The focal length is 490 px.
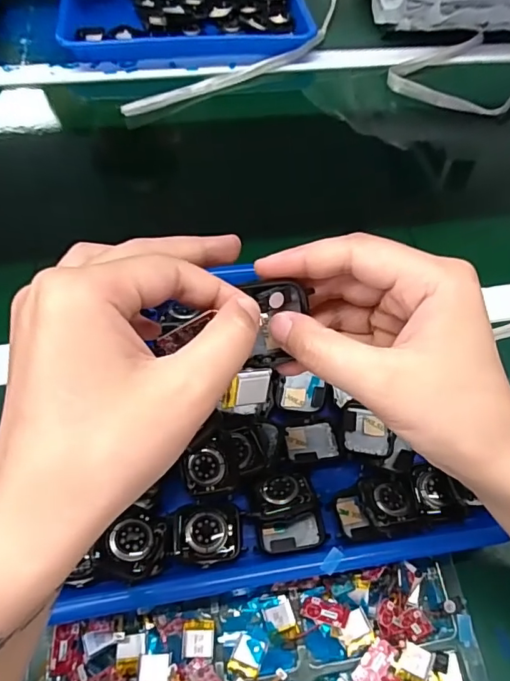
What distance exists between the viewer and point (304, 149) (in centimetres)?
138.5

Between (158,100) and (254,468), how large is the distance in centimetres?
49.8

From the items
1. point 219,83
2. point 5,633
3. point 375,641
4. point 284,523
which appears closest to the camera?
point 5,633

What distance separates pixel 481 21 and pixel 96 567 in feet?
2.64

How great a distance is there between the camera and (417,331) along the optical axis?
0.615 ft

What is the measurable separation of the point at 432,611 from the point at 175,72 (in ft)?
2.21

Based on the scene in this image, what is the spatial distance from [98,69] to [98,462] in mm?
658

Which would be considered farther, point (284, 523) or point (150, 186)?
point (150, 186)

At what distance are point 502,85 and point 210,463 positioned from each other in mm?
711

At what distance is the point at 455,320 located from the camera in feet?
0.59

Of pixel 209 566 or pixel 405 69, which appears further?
pixel 405 69

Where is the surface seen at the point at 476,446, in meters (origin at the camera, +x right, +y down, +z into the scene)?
(0.085, 0.041, 0.179)

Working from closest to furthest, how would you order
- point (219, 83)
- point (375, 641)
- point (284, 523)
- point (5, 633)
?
point (5, 633)
point (375, 641)
point (284, 523)
point (219, 83)

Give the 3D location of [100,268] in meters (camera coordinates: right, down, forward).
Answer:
(-0.048, -0.022, 0.160)

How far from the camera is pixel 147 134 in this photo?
1058 mm

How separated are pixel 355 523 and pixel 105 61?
65.0 centimetres

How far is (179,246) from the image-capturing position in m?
0.21

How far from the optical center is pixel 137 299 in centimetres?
16.8

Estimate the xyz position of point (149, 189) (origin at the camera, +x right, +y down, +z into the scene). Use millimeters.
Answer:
(-237, -335, 1164)

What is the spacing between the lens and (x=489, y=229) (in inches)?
37.96

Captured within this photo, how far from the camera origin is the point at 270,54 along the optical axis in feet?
2.24

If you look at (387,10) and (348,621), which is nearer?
(348,621)

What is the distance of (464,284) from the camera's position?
0.18 m
